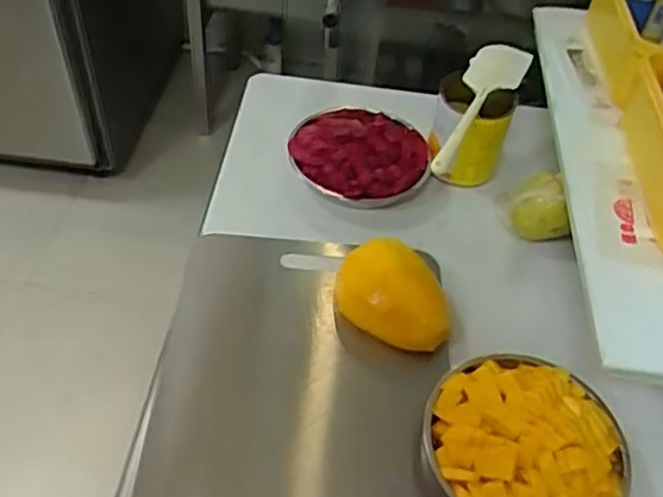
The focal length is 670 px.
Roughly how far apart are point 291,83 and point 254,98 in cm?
7.3

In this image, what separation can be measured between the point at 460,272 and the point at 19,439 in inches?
47.73

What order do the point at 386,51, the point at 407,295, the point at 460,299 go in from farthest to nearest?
the point at 386,51
the point at 460,299
the point at 407,295

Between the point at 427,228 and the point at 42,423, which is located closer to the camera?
the point at 427,228

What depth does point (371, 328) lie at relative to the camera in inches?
28.13

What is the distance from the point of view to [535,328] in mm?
734

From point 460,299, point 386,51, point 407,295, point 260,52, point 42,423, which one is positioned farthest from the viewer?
point 260,52

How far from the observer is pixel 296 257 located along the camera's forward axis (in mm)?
781

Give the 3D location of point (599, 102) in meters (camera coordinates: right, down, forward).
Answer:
(0.305, -0.166, 0.760)

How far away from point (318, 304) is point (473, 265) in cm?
19.4

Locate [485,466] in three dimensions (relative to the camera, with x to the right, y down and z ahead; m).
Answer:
(0.136, 0.193, 0.592)

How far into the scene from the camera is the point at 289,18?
2.177m

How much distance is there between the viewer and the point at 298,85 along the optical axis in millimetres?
1013

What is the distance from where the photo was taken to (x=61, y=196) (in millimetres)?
2191

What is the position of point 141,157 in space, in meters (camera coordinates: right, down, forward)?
(-0.625, -0.299, 2.192)

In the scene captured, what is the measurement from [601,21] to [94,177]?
1.761 metres

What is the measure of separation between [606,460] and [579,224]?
22.6 centimetres

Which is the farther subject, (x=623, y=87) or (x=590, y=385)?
(x=623, y=87)

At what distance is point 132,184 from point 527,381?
5.842ft

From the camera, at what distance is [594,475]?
58.9 centimetres

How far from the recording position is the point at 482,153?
2.853 ft

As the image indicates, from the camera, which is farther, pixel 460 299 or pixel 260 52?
pixel 260 52

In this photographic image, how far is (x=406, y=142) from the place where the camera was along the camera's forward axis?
87.0cm
